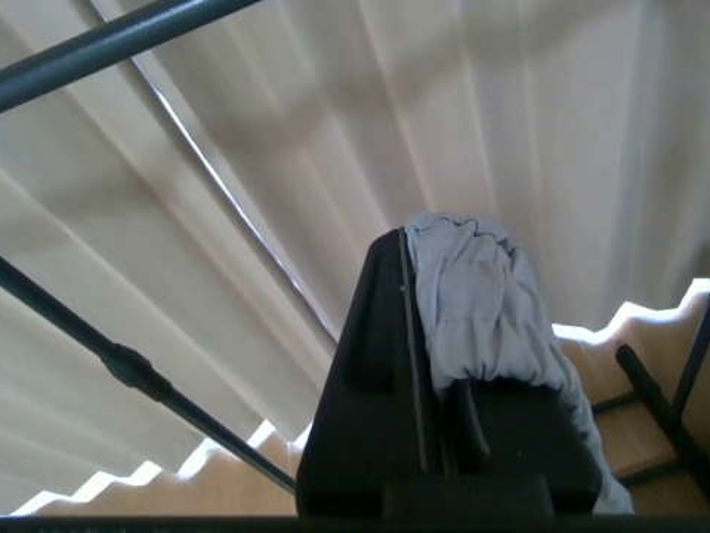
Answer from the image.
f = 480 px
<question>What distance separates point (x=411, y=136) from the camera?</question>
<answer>Roughly 0.728 m.</answer>
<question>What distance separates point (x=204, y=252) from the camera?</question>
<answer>Roughly 0.845 m.</answer>
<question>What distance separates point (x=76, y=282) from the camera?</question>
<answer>Roughly 0.805 m.</answer>
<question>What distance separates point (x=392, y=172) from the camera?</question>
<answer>Roughly 0.745 m.</answer>
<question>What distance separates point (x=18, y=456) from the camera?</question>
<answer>Roughly 1.220 m.</answer>
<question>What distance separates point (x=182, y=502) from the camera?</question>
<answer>Roughly 1.313 m.</answer>
